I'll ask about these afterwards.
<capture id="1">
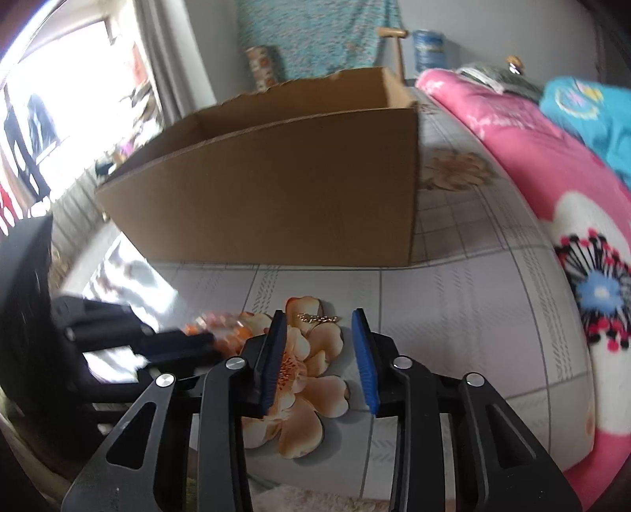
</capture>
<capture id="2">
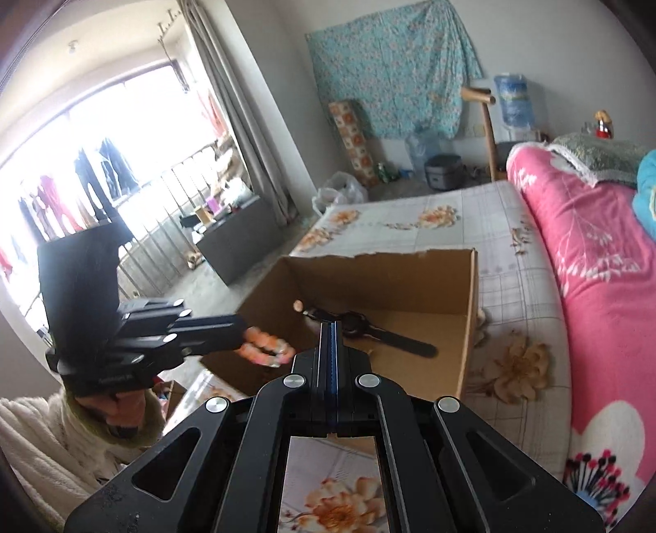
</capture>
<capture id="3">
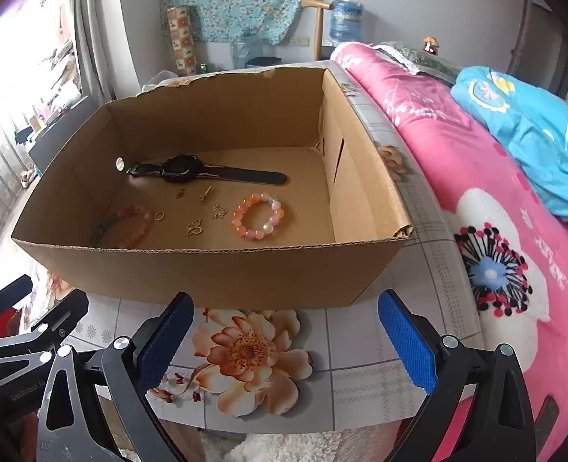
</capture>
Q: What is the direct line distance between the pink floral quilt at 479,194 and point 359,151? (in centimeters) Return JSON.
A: {"answer_cm": 20.5}
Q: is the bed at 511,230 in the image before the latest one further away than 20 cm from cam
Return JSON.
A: {"answer": true}
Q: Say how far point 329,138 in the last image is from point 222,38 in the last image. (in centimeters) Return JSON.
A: {"answer_cm": 199.6}
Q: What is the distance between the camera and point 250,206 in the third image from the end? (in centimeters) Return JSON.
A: {"answer_cm": 14.2}
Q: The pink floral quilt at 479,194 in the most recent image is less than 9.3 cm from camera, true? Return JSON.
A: {"answer": false}
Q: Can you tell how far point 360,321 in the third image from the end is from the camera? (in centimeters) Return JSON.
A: {"answer_cm": 10.5}
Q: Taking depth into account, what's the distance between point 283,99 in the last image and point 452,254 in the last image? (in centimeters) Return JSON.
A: {"answer_cm": 24.7}
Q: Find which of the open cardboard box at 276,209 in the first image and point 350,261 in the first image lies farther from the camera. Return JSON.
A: {"answer": "point 350,261 in the first image"}
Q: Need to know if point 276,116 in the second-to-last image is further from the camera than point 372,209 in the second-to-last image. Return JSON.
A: {"answer": true}
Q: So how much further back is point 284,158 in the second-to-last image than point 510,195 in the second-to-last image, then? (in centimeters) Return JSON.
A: {"answer_cm": 130.4}
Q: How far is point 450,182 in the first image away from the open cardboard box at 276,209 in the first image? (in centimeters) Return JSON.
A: {"answer_cm": 17.1}
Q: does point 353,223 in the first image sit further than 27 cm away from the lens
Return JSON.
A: {"answer": false}
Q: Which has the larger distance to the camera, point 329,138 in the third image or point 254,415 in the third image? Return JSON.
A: {"answer": "point 329,138 in the third image"}
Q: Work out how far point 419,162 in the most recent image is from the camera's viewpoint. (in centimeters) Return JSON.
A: {"answer_cm": 27.5}
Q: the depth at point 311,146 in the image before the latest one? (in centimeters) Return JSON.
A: {"answer_cm": 177.9}
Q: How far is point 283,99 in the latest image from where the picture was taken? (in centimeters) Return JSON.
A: {"answer_cm": 23.6}
